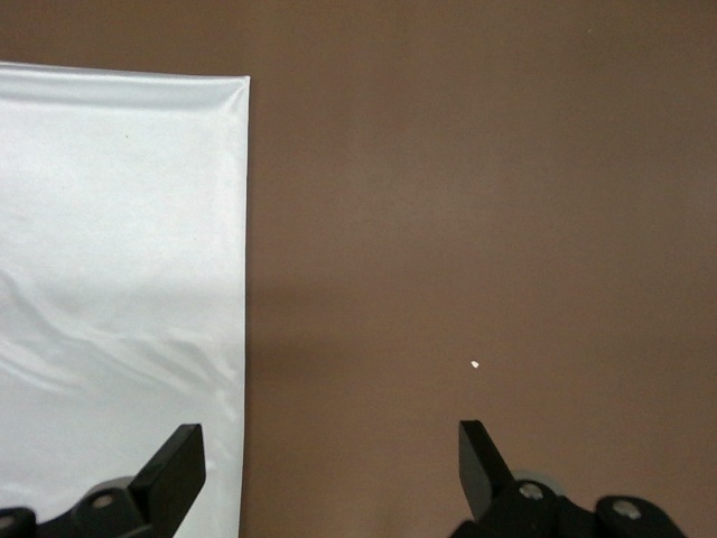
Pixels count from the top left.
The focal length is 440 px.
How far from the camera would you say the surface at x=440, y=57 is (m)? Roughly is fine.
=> Roughly 0.54 meters.
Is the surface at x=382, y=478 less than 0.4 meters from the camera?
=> No.
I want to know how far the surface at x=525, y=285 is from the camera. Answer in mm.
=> Roughly 571 millimeters.
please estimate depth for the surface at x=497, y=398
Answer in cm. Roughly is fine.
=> Roughly 58 centimeters.
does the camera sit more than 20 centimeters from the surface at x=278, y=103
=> Yes.
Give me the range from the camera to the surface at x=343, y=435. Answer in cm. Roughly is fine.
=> Roughly 57 centimeters.
